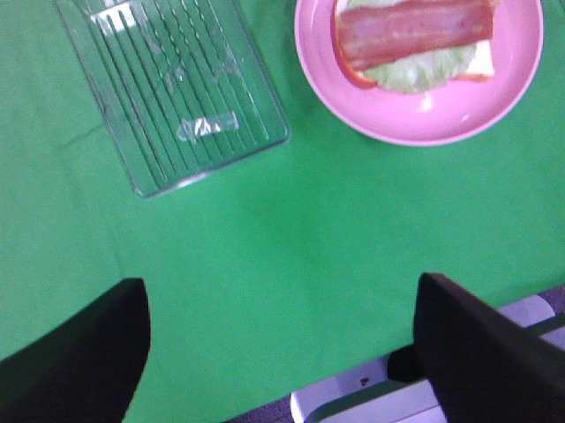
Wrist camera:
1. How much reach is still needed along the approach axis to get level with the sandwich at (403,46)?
28.5 cm
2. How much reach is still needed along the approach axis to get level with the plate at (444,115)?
28.8 cm
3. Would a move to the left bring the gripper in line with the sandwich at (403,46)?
Nope
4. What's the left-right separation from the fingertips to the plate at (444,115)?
Right by 15.1 cm
